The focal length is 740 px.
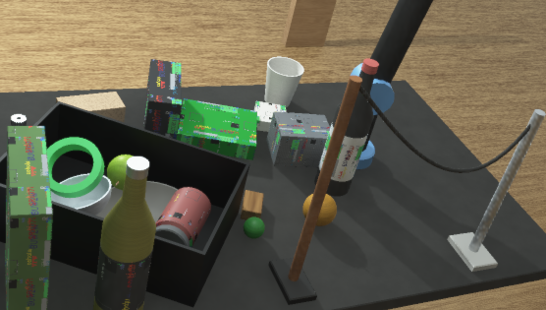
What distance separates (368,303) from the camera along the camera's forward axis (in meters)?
1.319

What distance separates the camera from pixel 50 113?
137.1 centimetres

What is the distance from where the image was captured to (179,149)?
138.5 centimetres

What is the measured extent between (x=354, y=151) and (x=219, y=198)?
286 millimetres

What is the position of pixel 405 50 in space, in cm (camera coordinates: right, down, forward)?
(26.7, -21.1, 148.9)

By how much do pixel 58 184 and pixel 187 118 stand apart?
0.395 meters

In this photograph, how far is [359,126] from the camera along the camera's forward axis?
1.441 m

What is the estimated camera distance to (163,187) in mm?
1386

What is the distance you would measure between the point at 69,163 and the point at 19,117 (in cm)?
16.4

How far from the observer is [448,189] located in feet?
5.411

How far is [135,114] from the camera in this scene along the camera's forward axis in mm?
1628

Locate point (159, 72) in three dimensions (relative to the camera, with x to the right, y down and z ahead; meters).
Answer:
(-0.241, -0.176, 1.583)

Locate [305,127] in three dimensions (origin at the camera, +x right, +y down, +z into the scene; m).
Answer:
(0.070, -0.059, 1.583)

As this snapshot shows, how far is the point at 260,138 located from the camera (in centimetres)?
165.6

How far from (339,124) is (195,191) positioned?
309mm

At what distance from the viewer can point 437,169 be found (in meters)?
1.703
